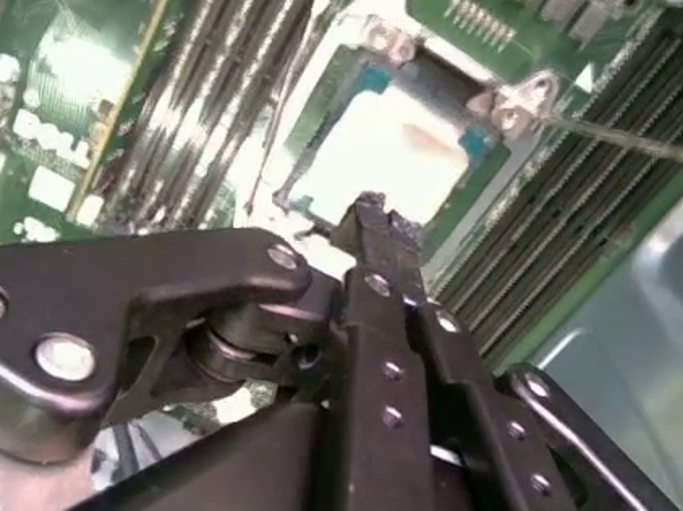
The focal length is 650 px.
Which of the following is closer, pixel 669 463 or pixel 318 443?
pixel 318 443

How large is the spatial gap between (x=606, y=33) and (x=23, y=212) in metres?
0.201

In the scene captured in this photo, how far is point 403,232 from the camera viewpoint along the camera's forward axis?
16.2 centimetres

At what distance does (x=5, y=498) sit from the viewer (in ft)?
0.202

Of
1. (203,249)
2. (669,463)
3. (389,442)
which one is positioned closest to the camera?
(389,442)

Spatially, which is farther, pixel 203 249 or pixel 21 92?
pixel 21 92

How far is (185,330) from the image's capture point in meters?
0.109

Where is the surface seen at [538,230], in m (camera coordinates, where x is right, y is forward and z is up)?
(0.067, 0.224, 0.008)

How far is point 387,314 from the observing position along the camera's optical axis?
0.112 m

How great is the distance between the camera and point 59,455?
0.219ft

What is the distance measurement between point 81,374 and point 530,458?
0.197ft

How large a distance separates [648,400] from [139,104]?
0.579 feet

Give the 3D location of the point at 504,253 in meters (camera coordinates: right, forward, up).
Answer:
(0.057, 0.229, 0.001)

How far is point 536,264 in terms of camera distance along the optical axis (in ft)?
0.753

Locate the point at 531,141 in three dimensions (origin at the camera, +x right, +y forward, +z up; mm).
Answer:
(61, 210, 36)

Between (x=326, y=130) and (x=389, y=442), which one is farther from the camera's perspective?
(x=326, y=130)

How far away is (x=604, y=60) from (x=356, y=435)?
6.58 inches

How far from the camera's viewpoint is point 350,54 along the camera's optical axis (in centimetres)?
19.8

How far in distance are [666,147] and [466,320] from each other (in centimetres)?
8.8

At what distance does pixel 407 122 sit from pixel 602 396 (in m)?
0.108

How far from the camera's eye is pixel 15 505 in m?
0.061

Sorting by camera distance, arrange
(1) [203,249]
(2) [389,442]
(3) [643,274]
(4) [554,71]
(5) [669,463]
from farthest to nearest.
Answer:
(3) [643,274] → (4) [554,71] → (5) [669,463] → (1) [203,249] → (2) [389,442]

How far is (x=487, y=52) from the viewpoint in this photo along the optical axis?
0.650ft
